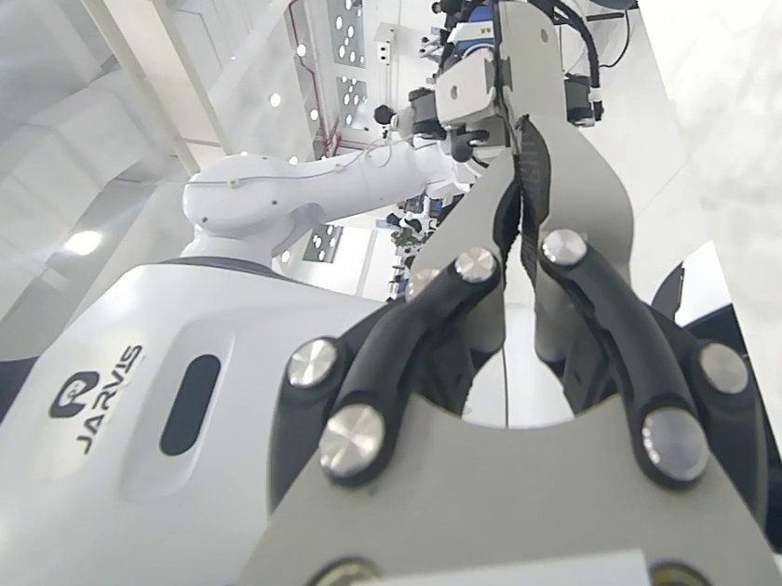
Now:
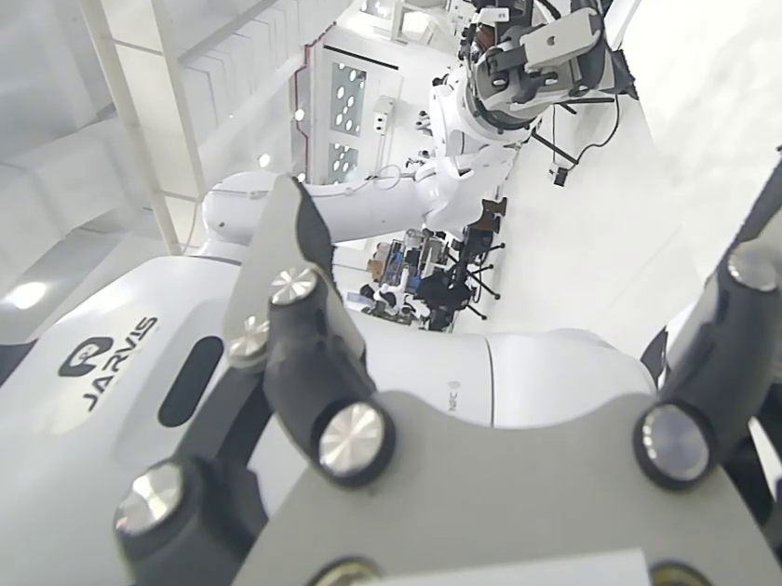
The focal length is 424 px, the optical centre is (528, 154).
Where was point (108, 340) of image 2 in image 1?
[94, 375]
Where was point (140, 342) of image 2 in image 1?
[126, 375]
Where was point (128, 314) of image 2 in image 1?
[114, 343]
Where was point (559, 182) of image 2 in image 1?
hidden
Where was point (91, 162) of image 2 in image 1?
[107, 116]
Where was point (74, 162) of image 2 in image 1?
[90, 118]
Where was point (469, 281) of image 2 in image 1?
hidden
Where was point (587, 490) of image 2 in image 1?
on the gripper
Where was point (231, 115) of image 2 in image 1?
[232, 57]
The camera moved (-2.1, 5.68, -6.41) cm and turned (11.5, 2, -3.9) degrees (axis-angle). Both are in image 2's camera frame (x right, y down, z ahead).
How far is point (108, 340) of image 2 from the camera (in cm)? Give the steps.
Match in image 1: (94, 375)
Lens distortion: too large to triangulate
Estimated depth ~ 33.5 cm
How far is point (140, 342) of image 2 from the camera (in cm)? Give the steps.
Match in image 1: (126, 375)
Lens distortion: too large to triangulate
Estimated depth ~ 33.8 cm
